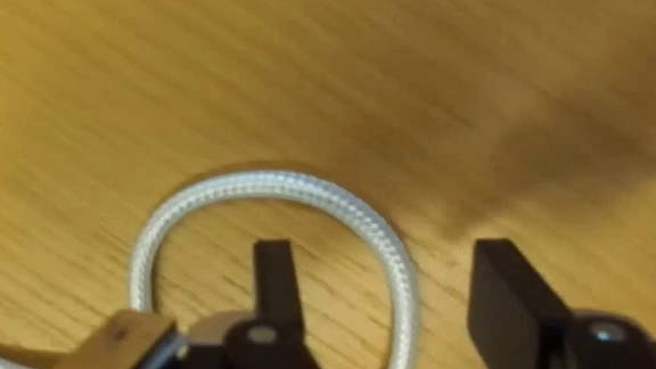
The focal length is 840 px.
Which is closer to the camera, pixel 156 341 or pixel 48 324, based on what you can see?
pixel 156 341

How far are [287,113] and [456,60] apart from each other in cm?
4.0

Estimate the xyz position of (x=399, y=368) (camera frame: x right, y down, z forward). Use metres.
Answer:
(0.017, 0.045, 0.207)

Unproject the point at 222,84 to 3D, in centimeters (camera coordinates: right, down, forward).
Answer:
(-2.5, -2.3, 19.5)

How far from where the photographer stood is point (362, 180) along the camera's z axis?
0.654 feet

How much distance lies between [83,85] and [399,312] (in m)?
0.094

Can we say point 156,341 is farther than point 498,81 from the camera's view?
No

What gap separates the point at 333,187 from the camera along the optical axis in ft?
0.651

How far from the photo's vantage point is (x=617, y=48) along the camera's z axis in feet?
0.629

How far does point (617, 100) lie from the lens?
0.637ft

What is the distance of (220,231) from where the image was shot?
203 mm

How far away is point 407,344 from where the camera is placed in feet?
0.674

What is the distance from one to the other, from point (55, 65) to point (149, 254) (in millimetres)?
51

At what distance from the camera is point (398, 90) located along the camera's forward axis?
195 mm

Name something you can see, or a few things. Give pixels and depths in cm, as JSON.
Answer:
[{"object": "shoelace", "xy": [269, 183], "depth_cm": 19.8}]

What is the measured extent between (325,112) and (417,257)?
4.2 centimetres

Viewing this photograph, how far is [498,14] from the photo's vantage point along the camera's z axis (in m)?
0.191
